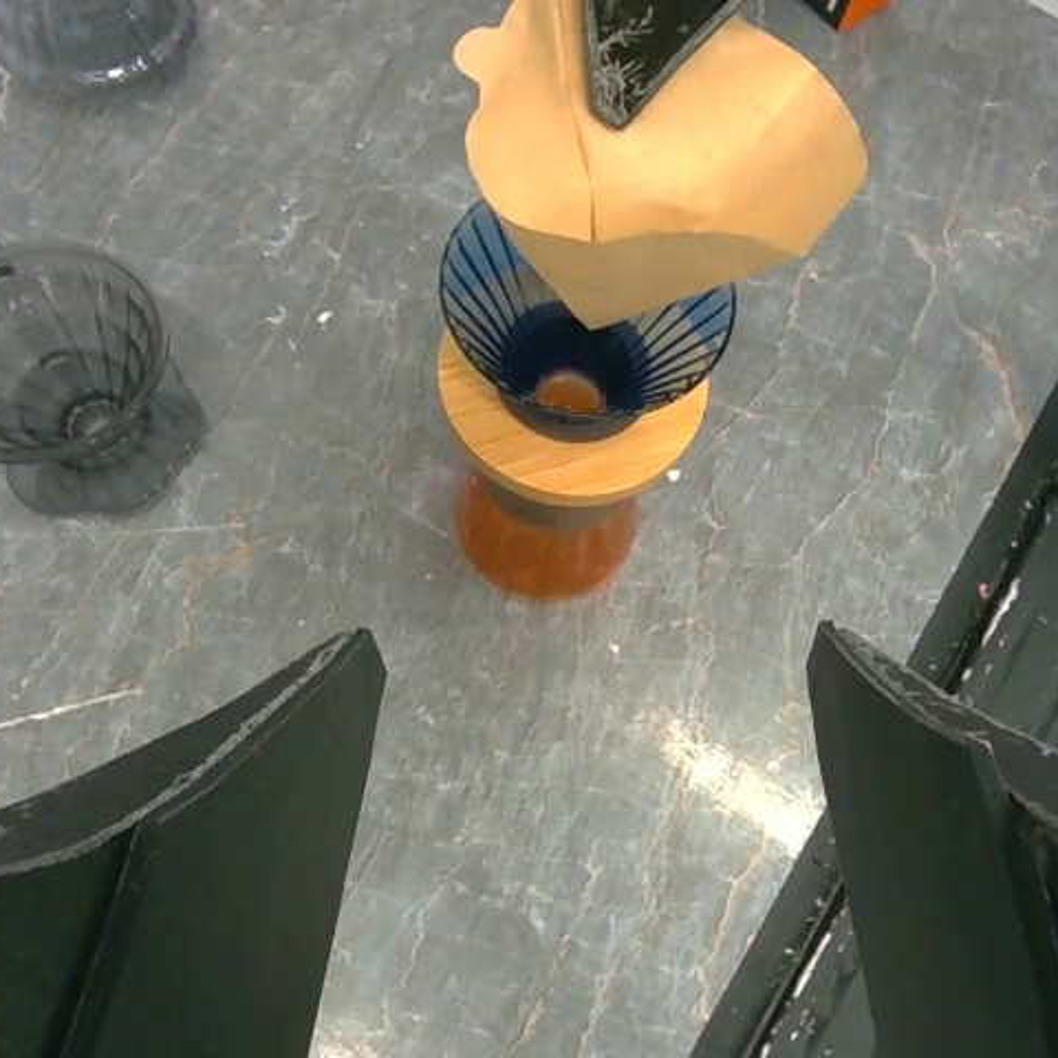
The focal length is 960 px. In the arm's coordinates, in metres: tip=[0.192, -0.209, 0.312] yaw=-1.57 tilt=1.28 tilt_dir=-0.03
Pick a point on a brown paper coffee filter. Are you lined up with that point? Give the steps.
Brown paper coffee filter: at (715, 177)
Going straight down, the gripper lands at: (533, 831)
Offset right in the image ≈ 0.040 m
Offset up in the image ≈ 0.159 m
Image right, in the arm's axes = (cos(yaw), sin(yaw)) = (cos(-1.57), sin(-1.57)) = (0.001, -1.000)
Image up, in the arm's axes = (-sin(yaw), cos(yaw)) = (1.000, 0.001)
Move = offset right × image right + offset up × image up = 0.040 × (0.001, -1.000) + 0.159 × (1.000, 0.001) = (0.159, -0.040) m
New position = tip + move = (0.192, -0.209) + (0.159, -0.040) = (0.351, -0.249) m
Length of the move = √(0.159² + (-0.040)²) = 0.164 m
Lined up (within 0.02 m)? 0.164 ≥ 0.02, so no
